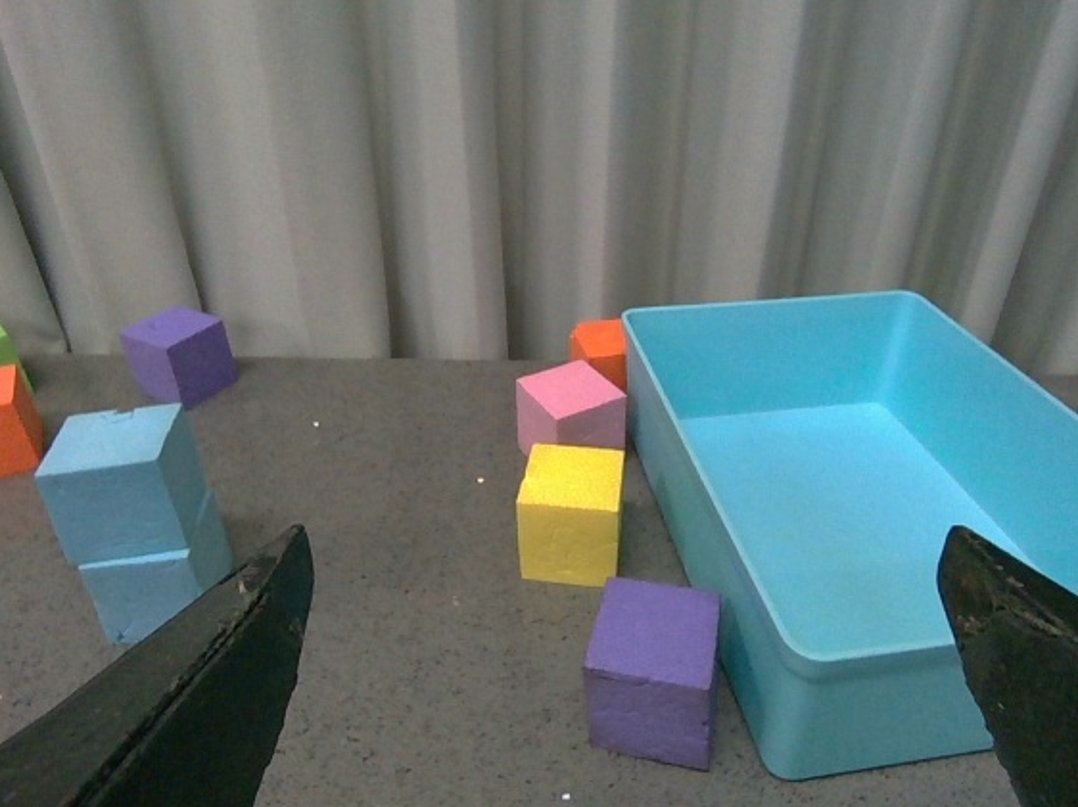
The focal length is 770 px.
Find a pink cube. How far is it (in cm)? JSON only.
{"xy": [570, 405], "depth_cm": 52.4}
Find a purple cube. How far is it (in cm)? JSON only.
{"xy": [651, 662], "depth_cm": 34.2}
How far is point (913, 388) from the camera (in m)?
0.594
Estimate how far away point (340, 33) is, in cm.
59.0
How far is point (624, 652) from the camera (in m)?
0.347
